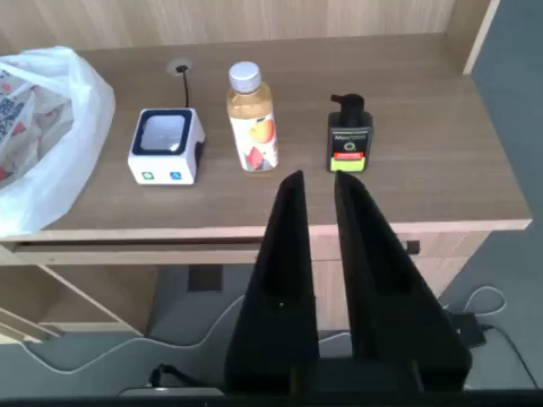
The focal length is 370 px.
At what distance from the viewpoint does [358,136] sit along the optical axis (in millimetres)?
511

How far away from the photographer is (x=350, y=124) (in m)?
0.504

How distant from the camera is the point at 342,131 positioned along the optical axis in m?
0.508

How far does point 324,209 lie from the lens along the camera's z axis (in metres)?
0.540

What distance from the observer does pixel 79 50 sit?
2.510ft

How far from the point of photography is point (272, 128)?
523 millimetres

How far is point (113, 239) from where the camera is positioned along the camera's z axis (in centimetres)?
54.6

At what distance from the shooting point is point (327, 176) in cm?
57.0

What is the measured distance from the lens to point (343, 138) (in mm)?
516
